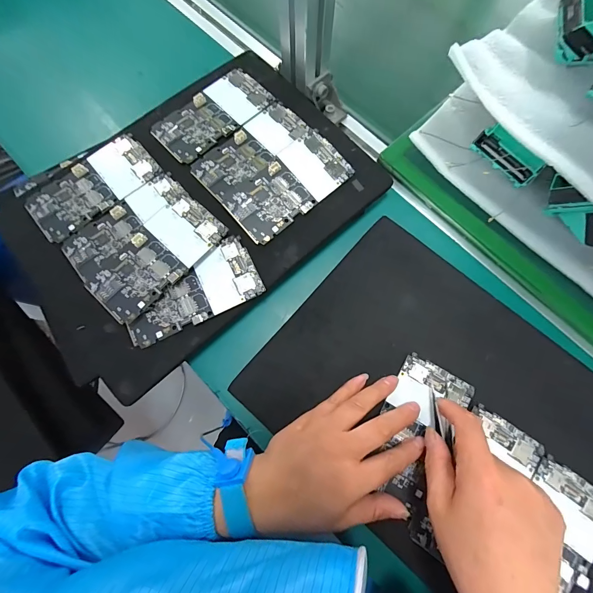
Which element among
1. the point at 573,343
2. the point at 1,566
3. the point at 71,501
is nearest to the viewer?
the point at 1,566

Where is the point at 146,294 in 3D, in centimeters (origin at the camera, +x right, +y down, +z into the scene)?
(-14.0, -0.2, 29.1)

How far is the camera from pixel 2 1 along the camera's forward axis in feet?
1.57

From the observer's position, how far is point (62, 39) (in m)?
0.53

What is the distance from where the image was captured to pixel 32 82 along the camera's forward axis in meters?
0.49

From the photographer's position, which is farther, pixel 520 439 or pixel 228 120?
pixel 228 120

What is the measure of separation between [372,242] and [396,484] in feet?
0.76

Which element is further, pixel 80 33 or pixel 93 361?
pixel 80 33

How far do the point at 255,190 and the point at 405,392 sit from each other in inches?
9.76

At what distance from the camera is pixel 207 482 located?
0.850ft

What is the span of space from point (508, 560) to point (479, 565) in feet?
0.06

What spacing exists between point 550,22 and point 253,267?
0.39 m

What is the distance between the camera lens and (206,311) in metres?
0.30

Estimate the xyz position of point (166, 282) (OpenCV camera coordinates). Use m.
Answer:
(-0.123, -0.013, 0.295)

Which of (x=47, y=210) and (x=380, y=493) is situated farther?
(x=47, y=210)

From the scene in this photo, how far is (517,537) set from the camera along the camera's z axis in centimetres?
19.1

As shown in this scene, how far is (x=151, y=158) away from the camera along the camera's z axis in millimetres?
337

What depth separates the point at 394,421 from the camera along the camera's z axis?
26.1cm

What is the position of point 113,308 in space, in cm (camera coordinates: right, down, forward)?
(-16.9, 1.1, 28.7)

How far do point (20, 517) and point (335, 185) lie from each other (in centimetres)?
38.6

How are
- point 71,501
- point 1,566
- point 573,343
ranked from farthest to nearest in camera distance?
point 573,343, point 71,501, point 1,566

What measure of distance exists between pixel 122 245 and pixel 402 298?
0.29 metres

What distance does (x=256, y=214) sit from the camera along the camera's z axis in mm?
315
